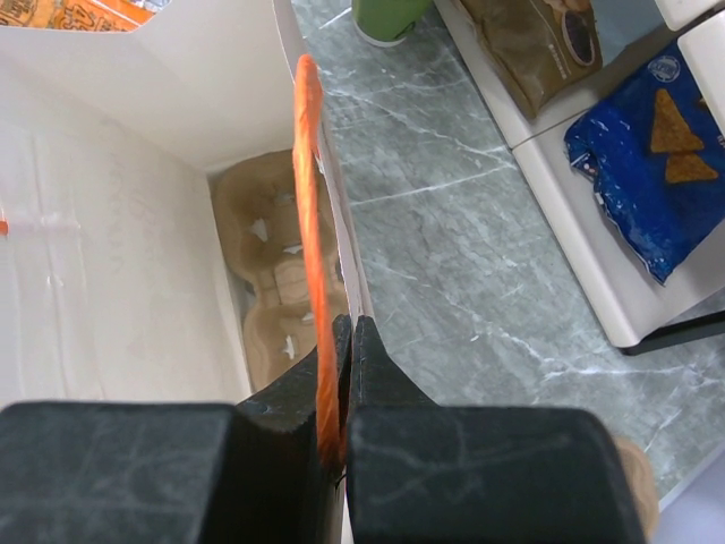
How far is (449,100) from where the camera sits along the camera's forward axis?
0.451m

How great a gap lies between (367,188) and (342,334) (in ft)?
1.070

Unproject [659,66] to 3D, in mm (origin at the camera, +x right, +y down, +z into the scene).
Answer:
(278, -196, 425)

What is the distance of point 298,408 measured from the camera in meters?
0.075

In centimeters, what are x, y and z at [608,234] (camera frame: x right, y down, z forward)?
(23.6, -3.5, 44.0)

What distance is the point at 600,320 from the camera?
0.453 m

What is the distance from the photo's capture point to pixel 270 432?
0.141ft

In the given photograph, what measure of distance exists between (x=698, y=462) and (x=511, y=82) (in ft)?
1.464

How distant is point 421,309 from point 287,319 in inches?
5.49

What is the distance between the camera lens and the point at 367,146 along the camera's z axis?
1.431ft

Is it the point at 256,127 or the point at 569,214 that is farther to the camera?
the point at 569,214

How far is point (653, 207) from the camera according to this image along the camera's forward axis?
1.330 feet

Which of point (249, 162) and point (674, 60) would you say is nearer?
point (249, 162)

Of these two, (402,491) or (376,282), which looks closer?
(402,491)

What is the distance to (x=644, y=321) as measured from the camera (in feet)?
1.447

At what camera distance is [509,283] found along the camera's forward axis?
0.451m

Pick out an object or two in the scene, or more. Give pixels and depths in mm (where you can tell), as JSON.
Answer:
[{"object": "cardboard cup carrier", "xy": [273, 227], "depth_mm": 372}, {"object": "orange handle", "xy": [304, 170]}]

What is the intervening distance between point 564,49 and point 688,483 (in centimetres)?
46.6
